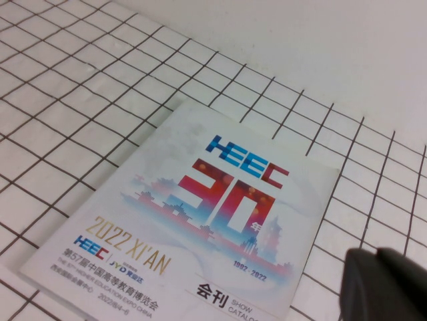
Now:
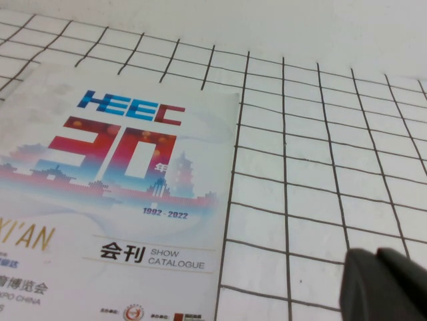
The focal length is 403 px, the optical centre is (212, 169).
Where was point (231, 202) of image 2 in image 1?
[303, 273]
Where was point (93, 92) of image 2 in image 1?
[220, 138]
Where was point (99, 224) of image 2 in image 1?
[201, 265]
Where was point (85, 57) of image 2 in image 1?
[220, 95]
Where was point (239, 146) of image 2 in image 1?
[324, 219]
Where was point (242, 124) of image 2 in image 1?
[334, 197]
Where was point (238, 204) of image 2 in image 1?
[308, 276]
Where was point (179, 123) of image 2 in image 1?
[281, 186]
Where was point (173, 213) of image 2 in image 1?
[255, 273]
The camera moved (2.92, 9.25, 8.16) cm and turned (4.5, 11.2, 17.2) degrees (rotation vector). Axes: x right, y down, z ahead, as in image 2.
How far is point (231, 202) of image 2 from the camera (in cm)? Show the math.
Match in image 1: (303, 273)
Lens distortion: small
Corrected for the turn = (303, 273) rotated by (-4.5, -11.2, -17.2) degrees = (256, 283)
Shift in y = 283 − 202 = 81 px
Pixels from centre = 283 − 169 = 114 px
Depth = (focal length × move down − pixels from centre × move ahead) / shift = (403 × 9.25 − 114 × 8.16) / 81 = (3727.75 − 930.24) / 81 = 2797.51 / 81 = 34.5 cm
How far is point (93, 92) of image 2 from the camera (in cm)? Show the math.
Match in image 1: (220, 138)
Lens distortion: small
Corrected for the turn = (220, 138) rotated by (-4.5, -11.2, -17.2) degrees = (137, 180)
Shift in y = 180 − 92 = 88 px
Pixels from centre = 180 − 169 = 11 px
Depth = (focal length × move down − pixels from centre × move ahead) / shift = (403 × 9.25 − 11 × 8.16) / 88 = (3727.75 − 89.76) / 88 = 3637.99 / 88 = 41.3 cm
